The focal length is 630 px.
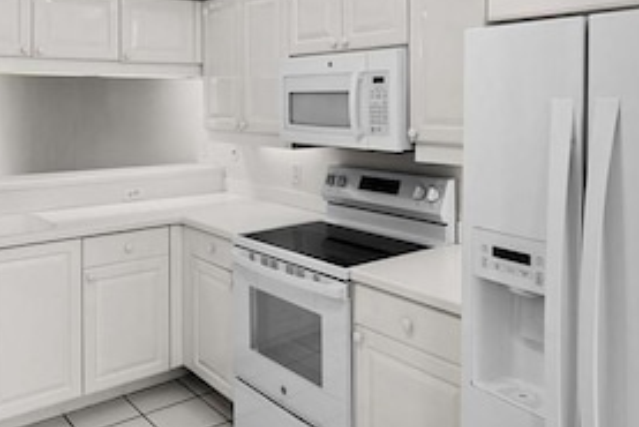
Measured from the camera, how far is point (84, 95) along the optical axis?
346 centimetres

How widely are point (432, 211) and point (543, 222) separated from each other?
3.63 ft

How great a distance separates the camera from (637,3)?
57.5 inches

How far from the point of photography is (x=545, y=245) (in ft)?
4.89

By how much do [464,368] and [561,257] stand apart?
0.47 meters

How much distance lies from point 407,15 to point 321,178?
1.13 m

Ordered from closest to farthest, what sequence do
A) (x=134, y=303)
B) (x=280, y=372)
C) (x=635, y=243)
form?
(x=635, y=243) → (x=280, y=372) → (x=134, y=303)

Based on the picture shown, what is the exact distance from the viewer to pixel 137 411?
3193mm

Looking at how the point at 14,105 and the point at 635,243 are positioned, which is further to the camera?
the point at 14,105

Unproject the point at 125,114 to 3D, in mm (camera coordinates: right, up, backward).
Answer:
(-1160, 603, -3656)

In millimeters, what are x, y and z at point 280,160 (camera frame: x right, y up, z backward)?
(-226, 315, -3530)

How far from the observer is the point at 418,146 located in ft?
7.85

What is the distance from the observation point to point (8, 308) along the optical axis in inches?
110

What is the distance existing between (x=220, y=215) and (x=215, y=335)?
61 centimetres

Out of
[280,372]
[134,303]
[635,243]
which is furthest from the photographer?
[134,303]

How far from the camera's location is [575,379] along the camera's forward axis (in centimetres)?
144

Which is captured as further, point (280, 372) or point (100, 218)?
point (100, 218)

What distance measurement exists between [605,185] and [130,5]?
271 cm

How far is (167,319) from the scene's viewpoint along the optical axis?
130 inches

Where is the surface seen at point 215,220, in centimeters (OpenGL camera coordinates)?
(-53, -2, -318)

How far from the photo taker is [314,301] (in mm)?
2404

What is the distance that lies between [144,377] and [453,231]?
1732 mm

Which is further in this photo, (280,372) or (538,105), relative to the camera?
(280,372)
